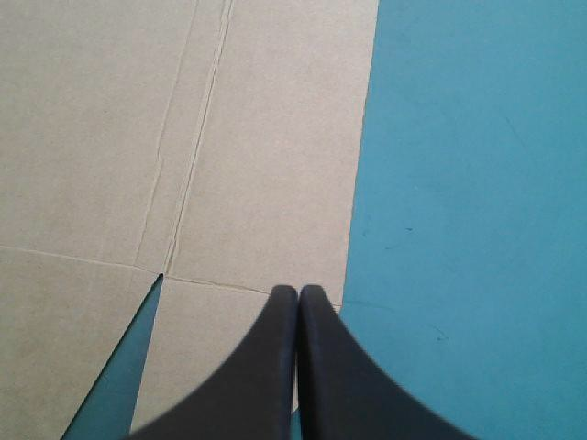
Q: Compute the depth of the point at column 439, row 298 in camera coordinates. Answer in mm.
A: 263
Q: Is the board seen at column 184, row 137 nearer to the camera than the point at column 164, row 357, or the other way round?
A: point at column 164, row 357
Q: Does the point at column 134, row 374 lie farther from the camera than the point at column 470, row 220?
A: no
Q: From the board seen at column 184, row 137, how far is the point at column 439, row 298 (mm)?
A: 177
